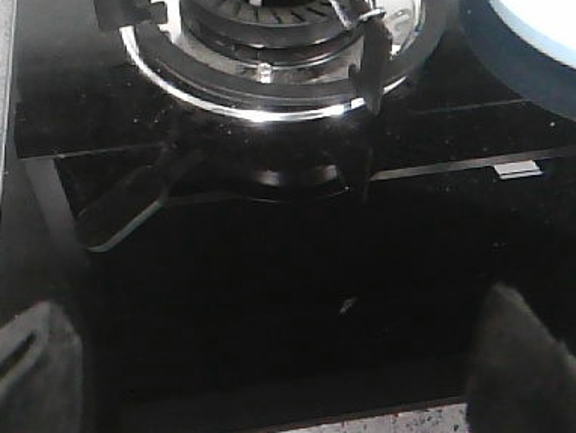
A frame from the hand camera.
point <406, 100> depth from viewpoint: 381 mm
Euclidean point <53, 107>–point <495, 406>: 320 mm
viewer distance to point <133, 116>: 373 mm
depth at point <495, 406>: 107 mm
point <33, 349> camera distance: 96 mm
